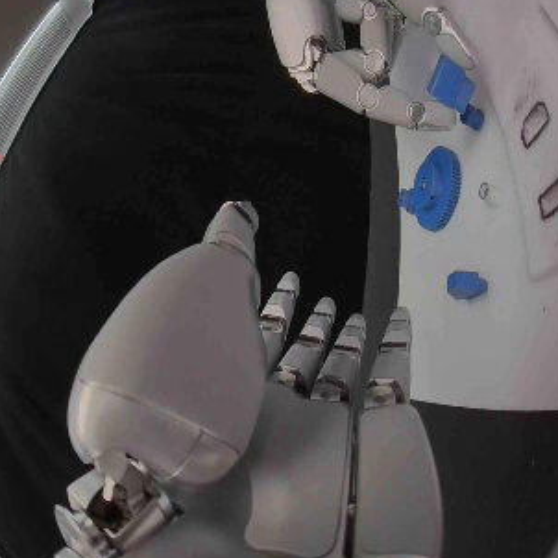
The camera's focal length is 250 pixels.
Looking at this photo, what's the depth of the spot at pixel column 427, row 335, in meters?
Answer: 0.189 m
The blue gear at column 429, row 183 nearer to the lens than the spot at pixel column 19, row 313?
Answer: yep
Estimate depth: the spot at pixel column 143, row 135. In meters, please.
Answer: 0.728 m
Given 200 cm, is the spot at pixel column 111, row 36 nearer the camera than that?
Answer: yep
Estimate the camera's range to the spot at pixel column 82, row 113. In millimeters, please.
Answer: 750 mm
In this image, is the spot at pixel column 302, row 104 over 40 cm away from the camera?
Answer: yep
